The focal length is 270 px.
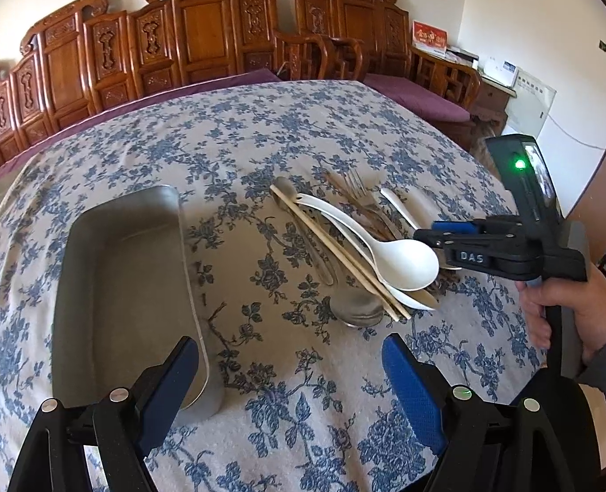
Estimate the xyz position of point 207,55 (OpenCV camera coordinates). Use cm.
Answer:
(-42.7, -89.8, 98.0)

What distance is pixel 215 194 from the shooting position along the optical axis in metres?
0.310

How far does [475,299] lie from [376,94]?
2.049ft

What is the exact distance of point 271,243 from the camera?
0.875 feet

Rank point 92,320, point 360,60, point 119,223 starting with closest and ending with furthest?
1. point 92,320
2. point 119,223
3. point 360,60

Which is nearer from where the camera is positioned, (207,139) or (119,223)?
(119,223)

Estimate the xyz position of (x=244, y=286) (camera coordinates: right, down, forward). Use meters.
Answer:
(-0.051, 0.035, 0.232)

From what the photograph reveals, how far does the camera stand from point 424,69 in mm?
1204

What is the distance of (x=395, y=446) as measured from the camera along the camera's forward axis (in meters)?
0.149

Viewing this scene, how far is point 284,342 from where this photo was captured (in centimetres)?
20.1

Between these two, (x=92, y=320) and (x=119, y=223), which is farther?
(x=119, y=223)

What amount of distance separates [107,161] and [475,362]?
584 mm

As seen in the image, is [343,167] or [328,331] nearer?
[328,331]

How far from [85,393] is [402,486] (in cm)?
24.7

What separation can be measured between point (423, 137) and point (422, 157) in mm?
102

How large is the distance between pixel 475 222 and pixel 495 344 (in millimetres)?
128

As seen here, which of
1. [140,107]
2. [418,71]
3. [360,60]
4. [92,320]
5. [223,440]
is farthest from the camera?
[418,71]

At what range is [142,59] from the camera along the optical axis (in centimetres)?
86.2

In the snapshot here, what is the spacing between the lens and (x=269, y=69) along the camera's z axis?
113.1cm

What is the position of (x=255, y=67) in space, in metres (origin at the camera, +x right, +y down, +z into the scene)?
(-0.217, -0.871, 1.099)

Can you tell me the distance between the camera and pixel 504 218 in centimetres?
23.3

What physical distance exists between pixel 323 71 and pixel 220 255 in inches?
30.37

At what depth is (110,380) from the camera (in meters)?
0.161
